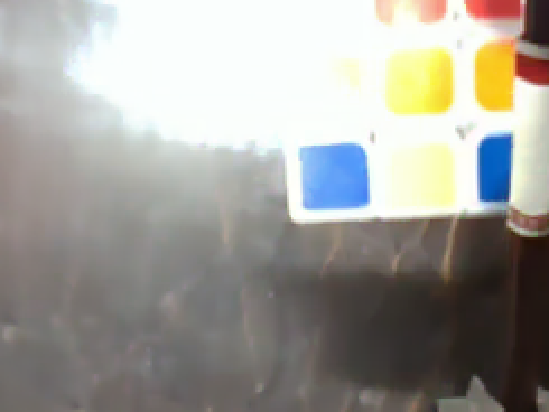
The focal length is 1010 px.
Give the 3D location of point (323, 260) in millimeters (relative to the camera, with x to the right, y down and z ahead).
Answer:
(13, 15, 270)

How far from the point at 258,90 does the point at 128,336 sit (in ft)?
0.252

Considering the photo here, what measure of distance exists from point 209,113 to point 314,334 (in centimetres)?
6.6

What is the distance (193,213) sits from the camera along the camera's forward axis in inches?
10.66

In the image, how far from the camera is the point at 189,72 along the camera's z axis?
0.860ft

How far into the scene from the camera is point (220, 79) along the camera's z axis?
0.262 meters

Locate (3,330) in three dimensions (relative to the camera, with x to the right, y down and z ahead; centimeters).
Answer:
(-7.4, 3.4, 28.3)

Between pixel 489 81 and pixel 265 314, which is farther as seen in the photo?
pixel 265 314

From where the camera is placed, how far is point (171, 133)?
26.6 centimetres

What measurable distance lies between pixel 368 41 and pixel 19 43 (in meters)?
0.105

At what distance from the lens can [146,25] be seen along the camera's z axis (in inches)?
10.24

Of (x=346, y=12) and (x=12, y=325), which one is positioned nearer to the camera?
(x=346, y=12)

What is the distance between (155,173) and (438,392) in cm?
9.7

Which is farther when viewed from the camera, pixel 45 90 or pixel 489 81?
pixel 45 90

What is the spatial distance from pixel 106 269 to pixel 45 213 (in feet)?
0.071

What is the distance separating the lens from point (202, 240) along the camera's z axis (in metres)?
0.272

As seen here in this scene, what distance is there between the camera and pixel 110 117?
267mm

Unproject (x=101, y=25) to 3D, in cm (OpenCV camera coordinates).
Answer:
(-4.4, -4.6, 26.1)

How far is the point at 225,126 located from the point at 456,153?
3.11 inches

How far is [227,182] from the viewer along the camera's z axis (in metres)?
0.268

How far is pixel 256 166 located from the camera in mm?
266
